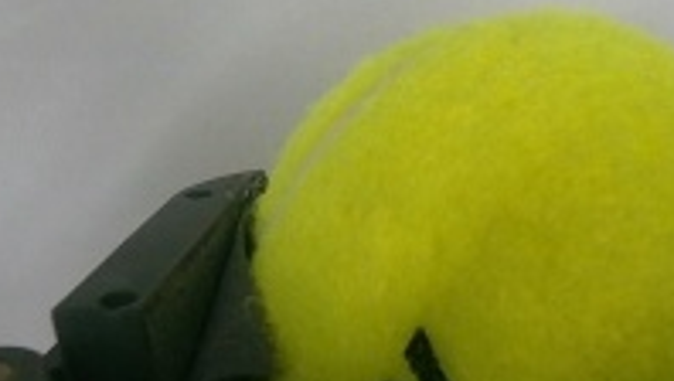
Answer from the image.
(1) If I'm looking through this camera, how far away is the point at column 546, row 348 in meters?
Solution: 0.062
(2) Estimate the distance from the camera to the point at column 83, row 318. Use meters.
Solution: 0.075
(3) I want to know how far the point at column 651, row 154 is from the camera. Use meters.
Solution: 0.064
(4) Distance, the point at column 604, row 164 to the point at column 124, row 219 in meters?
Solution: 0.098
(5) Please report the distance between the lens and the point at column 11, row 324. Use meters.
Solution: 0.144
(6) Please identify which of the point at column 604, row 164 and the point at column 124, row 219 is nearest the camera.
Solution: point at column 604, row 164
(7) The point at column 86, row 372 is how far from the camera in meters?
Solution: 0.076
